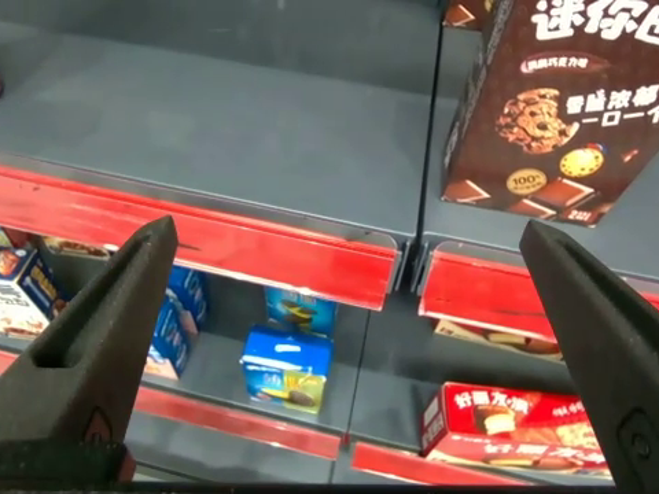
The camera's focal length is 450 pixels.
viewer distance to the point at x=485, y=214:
26 centimeters
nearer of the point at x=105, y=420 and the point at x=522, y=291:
the point at x=105, y=420
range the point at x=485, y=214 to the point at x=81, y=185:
24 centimeters
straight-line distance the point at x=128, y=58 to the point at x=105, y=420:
33 centimeters
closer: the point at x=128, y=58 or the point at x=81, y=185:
the point at x=81, y=185
